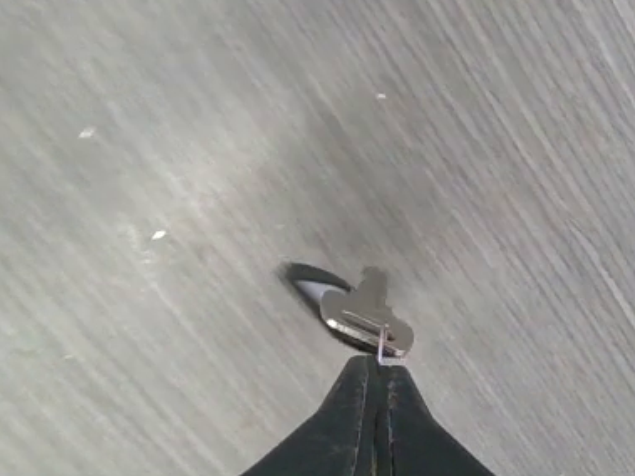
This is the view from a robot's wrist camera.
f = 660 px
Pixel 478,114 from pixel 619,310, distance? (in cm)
That's roughly 8 centimetres.
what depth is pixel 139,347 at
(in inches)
Pixel 139,347 sits about 8 inches away.
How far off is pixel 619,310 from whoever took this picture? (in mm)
The camera is 209 millimetres from pixel 619,310.
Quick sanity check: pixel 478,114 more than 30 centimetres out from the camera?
no
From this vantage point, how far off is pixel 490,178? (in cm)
Around 20 centimetres.
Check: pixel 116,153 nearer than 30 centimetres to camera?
yes
